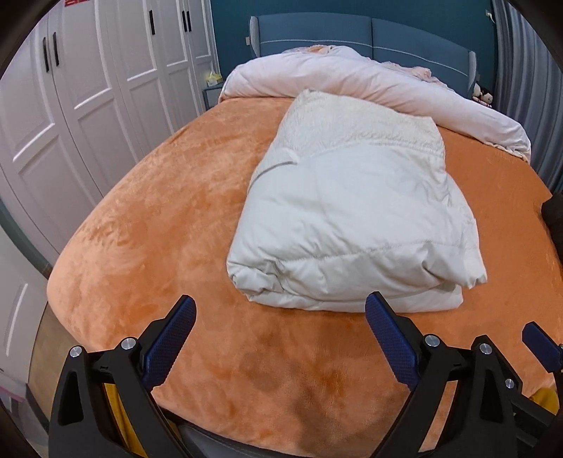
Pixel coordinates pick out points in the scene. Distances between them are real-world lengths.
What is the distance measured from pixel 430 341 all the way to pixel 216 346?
214 millimetres

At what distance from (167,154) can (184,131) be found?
0.184 meters

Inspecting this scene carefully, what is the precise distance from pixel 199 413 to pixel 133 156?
139.0cm

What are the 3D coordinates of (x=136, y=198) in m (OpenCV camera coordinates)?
(-0.333, -0.090, 0.403)

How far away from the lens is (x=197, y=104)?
149.5cm

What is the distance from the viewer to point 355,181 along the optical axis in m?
0.190

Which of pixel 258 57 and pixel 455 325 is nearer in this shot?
pixel 455 325

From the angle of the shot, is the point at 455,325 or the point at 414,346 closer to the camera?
the point at 414,346

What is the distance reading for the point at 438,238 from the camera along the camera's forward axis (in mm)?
144

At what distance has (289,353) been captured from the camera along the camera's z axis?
0.674ft

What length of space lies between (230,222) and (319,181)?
18.3 centimetres

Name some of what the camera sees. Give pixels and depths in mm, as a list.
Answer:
- orange bed cover [169, 225]: 339 mm
- cream puffy coat [355, 225]: 167 mm
- rolled pale pink duvet [380, 88]: 666 mm

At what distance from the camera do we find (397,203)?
0.169 m

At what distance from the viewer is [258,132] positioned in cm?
57.1

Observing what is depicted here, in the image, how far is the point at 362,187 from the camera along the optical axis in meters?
0.185

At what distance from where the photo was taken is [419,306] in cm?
20.2

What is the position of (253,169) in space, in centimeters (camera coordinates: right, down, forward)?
(-6.2, -14.3, 43.5)

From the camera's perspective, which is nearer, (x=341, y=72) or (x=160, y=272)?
(x=160, y=272)
